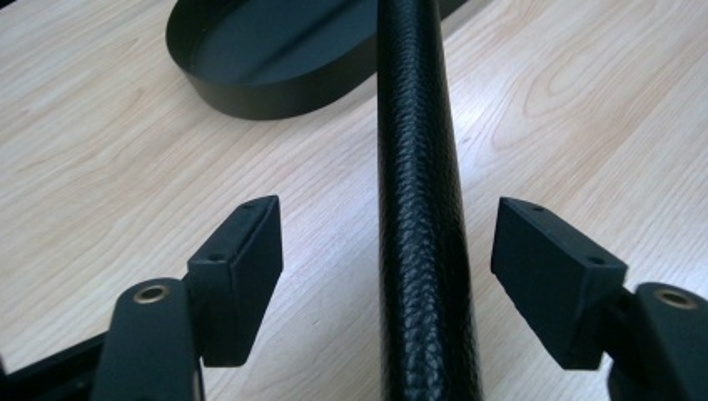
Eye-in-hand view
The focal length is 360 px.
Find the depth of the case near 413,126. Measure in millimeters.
95 millimeters.
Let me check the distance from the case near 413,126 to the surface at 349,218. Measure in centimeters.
10.2 centimeters.
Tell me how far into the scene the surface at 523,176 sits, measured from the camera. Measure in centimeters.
18.8 centimeters.
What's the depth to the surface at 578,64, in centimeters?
21.7 centimeters.
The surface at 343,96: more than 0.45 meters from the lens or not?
Nope.
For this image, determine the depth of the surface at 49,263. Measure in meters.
0.208 meters.
